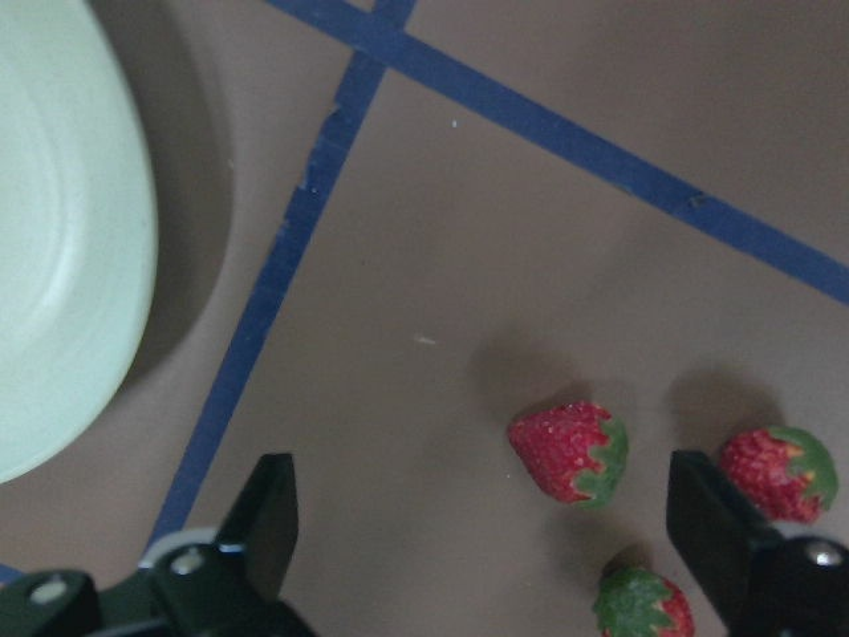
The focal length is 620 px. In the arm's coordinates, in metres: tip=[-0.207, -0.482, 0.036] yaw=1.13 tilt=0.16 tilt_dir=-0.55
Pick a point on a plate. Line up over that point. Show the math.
Plate: pixel (77, 202)
Spot straight below the gripper: (475, 385)
Error right in the picture ≈ -0.112 m
Error up in the picture ≈ 0.063 m
Picture right, in the arm's axes = (cos(yaw), sin(yaw)) = (cos(1.13), sin(1.13)) = (0.427, 0.904)
Picture up, in the arm's axes = (-sin(yaw), cos(yaw)) = (-0.904, 0.427)
Move = error right × picture right + error up × picture up = -0.112 × (0.427, 0.904) + 0.063 × (-0.904, 0.427) = (-0.105, -0.074) m
New position = tip + move = (-0.207, -0.482) + (-0.105, -0.074) = (-0.312, -0.556) m
Length of the move = √((-0.105)² + (-0.074)²) = 0.128 m
Lined up to begin with (within 0.02 m)? 0.128 ≥ 0.02, so no
